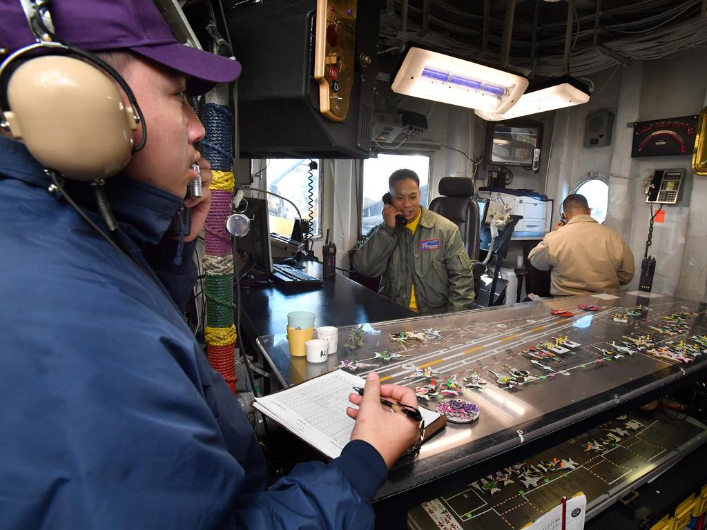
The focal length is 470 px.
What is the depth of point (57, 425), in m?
0.360
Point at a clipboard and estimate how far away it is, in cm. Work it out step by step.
Location: (325, 412)
Edges: (253, 405), (445, 423)
Size in the image = sqrt((445 - 253)**2 + (423 - 405)**2) = 193 px
True size ~ 29.0 cm
Depth = focal length * true size / size in the image = 470 * 29.0 / 193 = 70.6 cm
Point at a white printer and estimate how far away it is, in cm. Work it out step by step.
Location: (524, 208)
Edges: (481, 187), (551, 228)
Size in the image = sqrt((551 - 481)**2 + (228 - 187)**2) = 81 px
True size ~ 57.8 cm
Depth = focal length * true size / size in the image = 470 * 57.8 / 81 = 335.4 cm
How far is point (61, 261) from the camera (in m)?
0.403
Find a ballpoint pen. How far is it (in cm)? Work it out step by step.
Location: (395, 406)
Edges: (353, 387), (421, 417)
Size in the image = sqrt((421 - 353)**2 + (417 - 387)**2) = 74 px
True size ~ 9.8 cm
Depth = focal length * true size / size in the image = 470 * 9.8 / 74 = 62.2 cm
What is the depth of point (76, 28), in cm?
42.6
